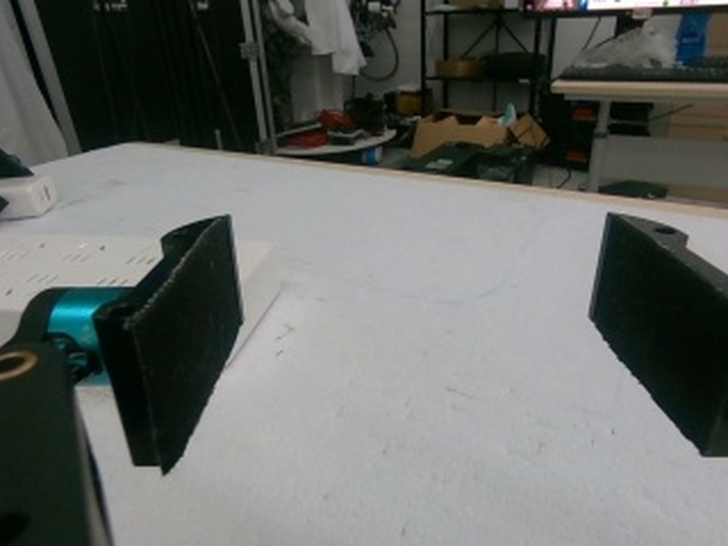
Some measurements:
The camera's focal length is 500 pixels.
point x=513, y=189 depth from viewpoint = 443 mm
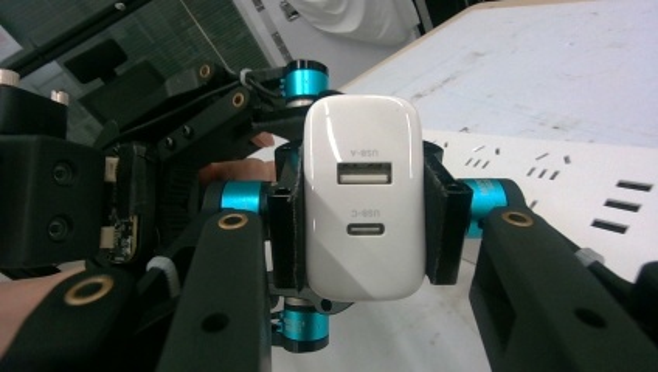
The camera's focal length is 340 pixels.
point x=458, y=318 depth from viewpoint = 184 mm
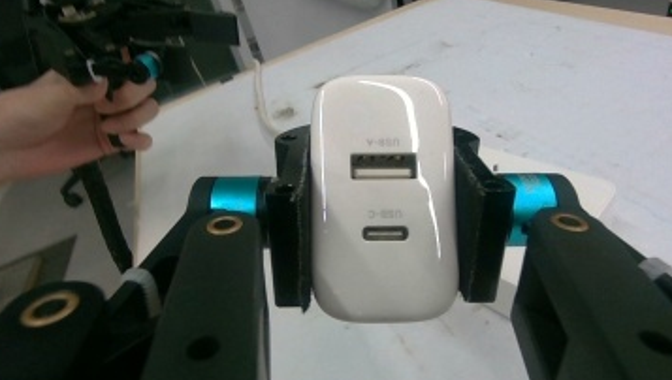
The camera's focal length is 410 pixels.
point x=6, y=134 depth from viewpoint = 300 mm
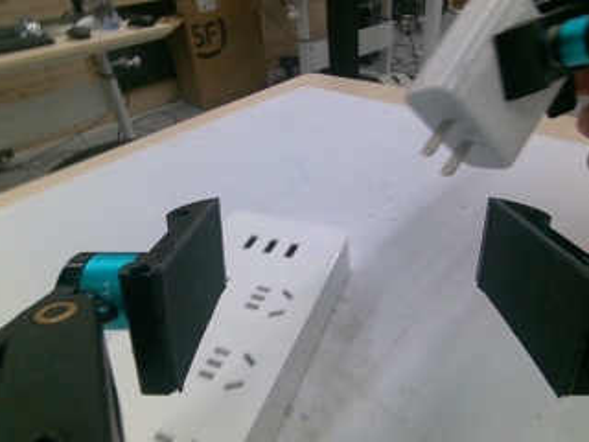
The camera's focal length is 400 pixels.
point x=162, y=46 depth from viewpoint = 2578 mm
